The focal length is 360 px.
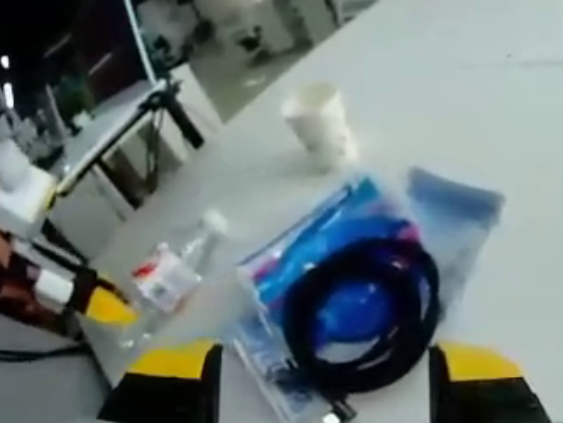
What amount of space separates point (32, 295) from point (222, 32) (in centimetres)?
475.5

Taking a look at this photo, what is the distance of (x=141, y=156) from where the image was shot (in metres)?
1.921

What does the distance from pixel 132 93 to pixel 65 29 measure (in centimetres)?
432.6

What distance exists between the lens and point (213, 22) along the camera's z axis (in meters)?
4.227

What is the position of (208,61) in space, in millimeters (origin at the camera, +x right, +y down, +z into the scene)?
(-980, -1918, 4306)

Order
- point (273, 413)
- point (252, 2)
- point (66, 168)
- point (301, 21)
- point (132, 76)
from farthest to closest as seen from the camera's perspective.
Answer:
point (252, 2)
point (301, 21)
point (132, 76)
point (66, 168)
point (273, 413)

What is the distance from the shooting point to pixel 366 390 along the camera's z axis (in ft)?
0.616

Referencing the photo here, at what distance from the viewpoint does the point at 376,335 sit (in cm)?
21.7

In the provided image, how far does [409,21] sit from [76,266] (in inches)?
30.87

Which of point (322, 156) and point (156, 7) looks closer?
point (322, 156)

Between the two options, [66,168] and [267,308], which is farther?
[66,168]

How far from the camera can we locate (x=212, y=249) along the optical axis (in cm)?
39.8

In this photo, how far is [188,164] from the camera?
0.633m

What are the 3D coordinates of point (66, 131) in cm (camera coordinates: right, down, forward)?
(-87.7, -29.9, 123.7)

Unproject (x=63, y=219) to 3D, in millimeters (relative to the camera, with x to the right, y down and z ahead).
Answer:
(-1068, 61, 1520)

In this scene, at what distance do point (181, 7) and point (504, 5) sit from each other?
4576mm

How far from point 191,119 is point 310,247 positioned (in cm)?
189.2

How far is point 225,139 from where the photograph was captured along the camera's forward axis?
2.077 ft

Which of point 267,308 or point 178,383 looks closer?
point 178,383

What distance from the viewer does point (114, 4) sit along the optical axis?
19.69 inches

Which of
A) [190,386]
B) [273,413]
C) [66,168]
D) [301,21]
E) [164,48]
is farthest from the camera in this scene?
[164,48]

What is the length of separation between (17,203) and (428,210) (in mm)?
349

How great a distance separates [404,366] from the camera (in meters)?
0.182
